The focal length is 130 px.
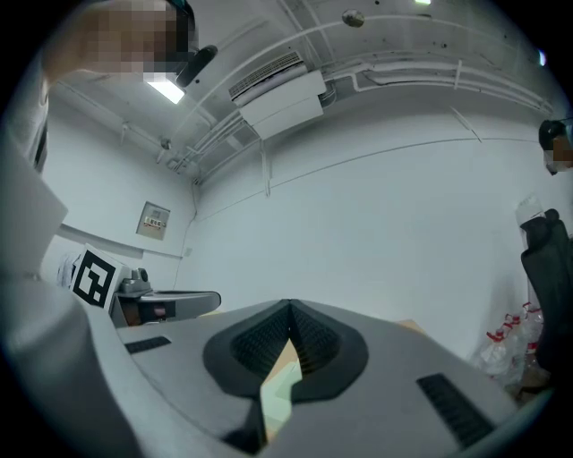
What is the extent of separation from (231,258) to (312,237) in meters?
1.037

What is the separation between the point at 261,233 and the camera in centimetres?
145.2

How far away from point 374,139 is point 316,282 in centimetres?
154.3

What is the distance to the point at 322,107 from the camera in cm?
145.7

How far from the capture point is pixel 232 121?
60.77 inches

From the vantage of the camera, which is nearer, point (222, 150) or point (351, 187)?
point (351, 187)

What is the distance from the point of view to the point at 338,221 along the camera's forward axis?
1.097 metres

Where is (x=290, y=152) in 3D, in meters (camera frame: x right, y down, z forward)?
(0.018, -1.042, 1.653)

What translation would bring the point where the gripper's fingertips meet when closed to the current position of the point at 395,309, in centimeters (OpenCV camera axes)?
(73.7, 48.9, 60.4)

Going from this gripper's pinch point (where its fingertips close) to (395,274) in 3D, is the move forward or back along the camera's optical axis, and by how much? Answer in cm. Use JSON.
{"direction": "forward", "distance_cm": 67.8}

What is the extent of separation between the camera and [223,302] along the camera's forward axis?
1.437 m

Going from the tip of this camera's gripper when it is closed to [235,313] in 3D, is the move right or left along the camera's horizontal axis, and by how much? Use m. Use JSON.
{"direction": "left", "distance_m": 0.029}

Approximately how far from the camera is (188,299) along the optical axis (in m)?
0.131

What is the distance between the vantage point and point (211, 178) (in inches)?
98.98

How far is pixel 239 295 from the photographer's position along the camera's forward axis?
1.354m

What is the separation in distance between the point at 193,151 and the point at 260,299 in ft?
8.265

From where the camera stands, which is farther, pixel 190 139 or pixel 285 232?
pixel 190 139

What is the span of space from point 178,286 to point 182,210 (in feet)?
4.633

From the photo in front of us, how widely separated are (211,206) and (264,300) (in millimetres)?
1863

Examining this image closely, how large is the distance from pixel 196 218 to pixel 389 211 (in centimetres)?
300.3

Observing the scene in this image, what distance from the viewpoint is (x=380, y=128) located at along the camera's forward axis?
1.135 metres

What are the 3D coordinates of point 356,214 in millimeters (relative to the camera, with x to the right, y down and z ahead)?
(556, -135, 1041)

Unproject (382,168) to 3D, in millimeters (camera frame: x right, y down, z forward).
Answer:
(852, -566, 1025)

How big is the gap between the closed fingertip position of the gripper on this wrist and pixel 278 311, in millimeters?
15

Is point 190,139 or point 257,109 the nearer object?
point 257,109
